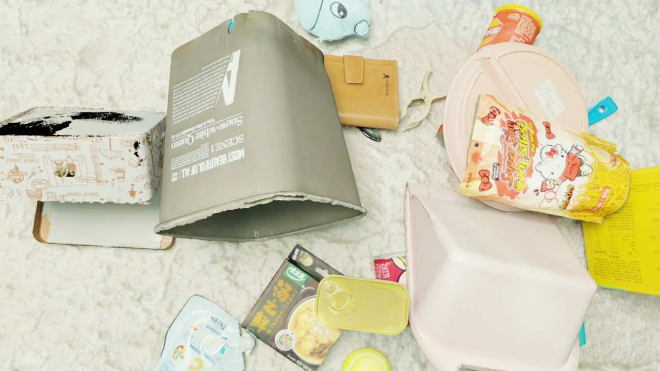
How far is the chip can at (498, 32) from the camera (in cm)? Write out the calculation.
Edges: (515, 4), (444, 146)
Actual span parallel to the image plane ≈ 22.6 cm
Span in pixels = √((515 − 444)² + (146 − 4)²) = 159 px
Focal length ≈ 470 px
Distance = focal length × actual span ÷ span in pixels = 470 × 22.6 ÷ 159 = 66.8 cm
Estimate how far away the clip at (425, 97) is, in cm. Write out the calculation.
Edges: (430, 71), (403, 131)
Actual span parallel to the image plane ≈ 9.5 cm
Span in pixels = √((430 − 403)² + (131 − 71)²) = 66 px
Distance = focal length × actual span ÷ span in pixels = 470 × 9.5 ÷ 66 = 67.7 cm
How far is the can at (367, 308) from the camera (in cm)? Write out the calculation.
Edges: (316, 299), (409, 310)
Actual span parallel to the image plane ≈ 11.0 cm
Span in pixels = √((409 − 316)² + (310 − 299)²) = 94 px
Distance = focal length × actual span ÷ span in pixels = 470 × 11.0 ÷ 94 = 55.0 cm
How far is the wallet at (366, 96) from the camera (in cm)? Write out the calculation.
Edges: (325, 70), (397, 70)
Actual span parallel to the image plane ≈ 10.1 cm
Span in pixels = 397 − 325 = 72 px
Distance = focal length × actual span ÷ span in pixels = 470 × 10.1 ÷ 72 = 65.9 cm
